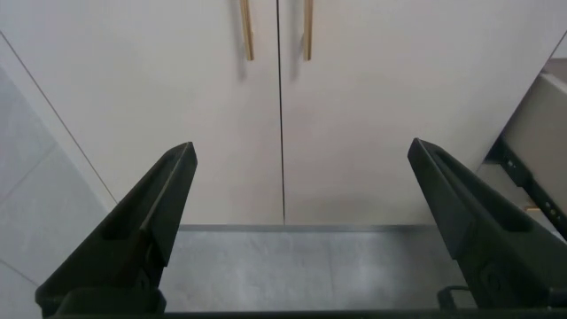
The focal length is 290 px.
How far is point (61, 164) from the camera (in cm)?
50.5
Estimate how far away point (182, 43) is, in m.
0.357
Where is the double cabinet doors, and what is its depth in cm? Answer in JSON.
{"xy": [283, 106], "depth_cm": 42.2}
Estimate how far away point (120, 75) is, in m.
0.387
